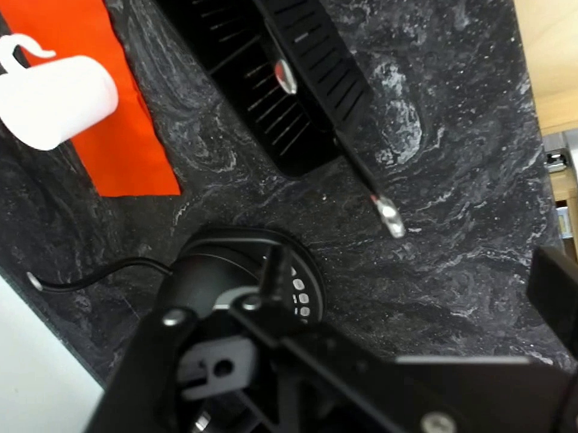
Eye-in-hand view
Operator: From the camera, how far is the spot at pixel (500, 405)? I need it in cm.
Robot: ~8.0 cm
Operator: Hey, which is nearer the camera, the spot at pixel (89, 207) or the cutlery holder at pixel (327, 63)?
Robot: the cutlery holder at pixel (327, 63)
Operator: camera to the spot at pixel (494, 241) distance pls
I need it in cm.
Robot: ~41.0 cm
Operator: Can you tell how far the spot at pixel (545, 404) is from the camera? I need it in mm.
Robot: ~79 mm
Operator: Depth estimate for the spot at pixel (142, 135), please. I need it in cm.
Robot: ~49.7 cm
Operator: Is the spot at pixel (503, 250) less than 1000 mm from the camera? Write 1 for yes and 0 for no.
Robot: 1
